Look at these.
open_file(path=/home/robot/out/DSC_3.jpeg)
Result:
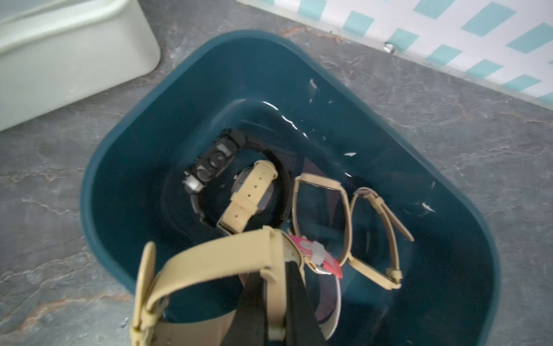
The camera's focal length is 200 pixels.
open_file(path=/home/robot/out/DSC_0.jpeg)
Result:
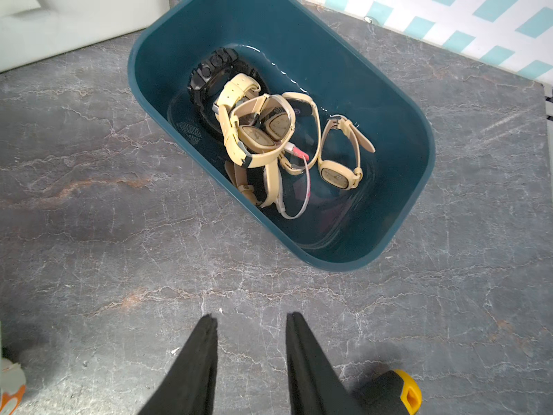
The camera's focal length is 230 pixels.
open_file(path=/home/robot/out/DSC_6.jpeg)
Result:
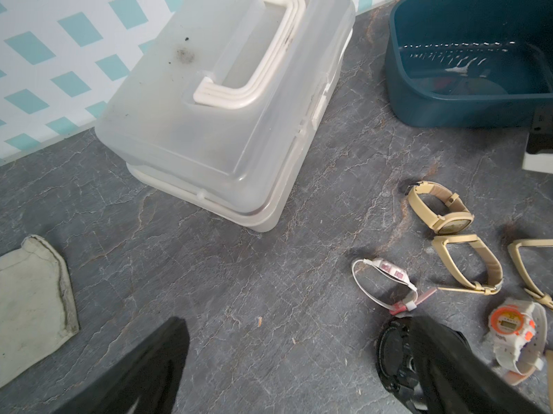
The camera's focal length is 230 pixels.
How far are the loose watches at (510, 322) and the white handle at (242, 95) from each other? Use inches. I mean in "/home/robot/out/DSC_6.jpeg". About 11.9 inches.
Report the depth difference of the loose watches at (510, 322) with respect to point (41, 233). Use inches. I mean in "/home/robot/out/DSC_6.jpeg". About -4.6 inches.
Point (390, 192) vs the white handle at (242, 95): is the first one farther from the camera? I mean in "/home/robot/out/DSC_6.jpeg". Yes.
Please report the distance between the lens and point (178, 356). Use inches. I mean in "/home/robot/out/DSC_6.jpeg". About 3.8 inches.
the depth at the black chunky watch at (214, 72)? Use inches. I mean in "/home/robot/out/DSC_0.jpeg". About 7.7 inches.
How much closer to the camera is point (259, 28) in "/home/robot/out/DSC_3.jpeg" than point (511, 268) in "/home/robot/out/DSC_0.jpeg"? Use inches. 3.1 inches.
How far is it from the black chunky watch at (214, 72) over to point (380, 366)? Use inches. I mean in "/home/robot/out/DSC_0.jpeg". About 11.4 inches.
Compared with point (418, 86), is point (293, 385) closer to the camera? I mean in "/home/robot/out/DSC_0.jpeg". Yes.
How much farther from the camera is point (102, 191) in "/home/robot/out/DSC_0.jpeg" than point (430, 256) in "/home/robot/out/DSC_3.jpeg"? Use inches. 1.2 inches.
